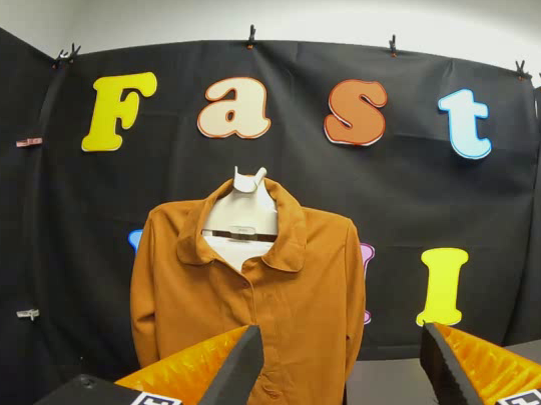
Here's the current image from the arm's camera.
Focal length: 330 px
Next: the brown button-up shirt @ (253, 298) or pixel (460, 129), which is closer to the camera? brown button-up shirt @ (253, 298)
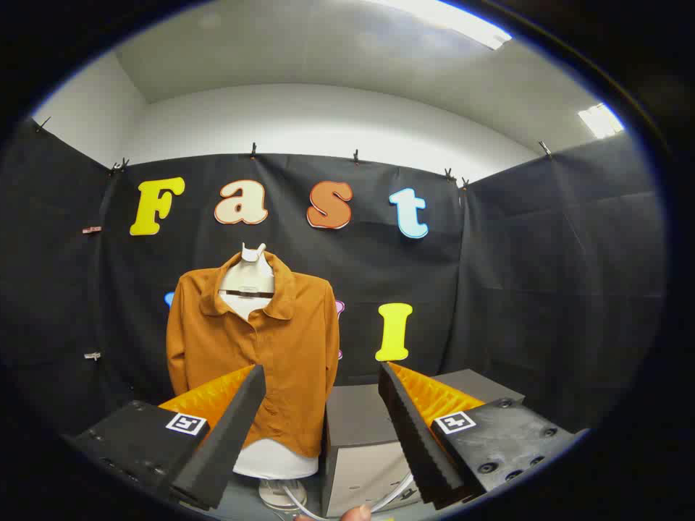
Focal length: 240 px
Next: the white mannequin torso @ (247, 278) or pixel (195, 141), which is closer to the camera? white mannequin torso @ (247, 278)
